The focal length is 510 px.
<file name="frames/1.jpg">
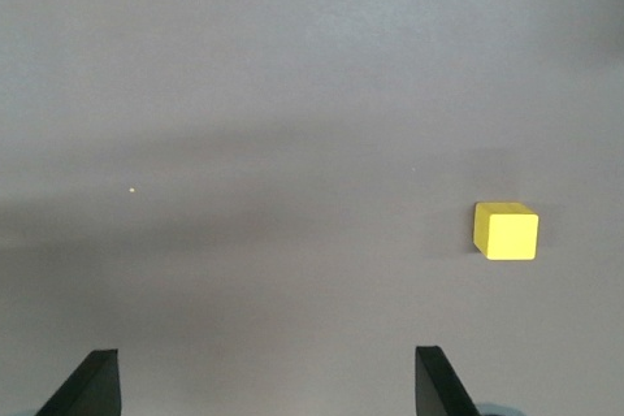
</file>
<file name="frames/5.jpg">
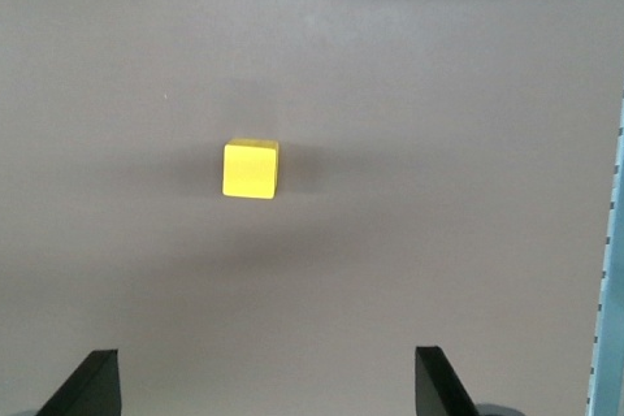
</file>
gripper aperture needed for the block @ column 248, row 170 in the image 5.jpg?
53 millimetres
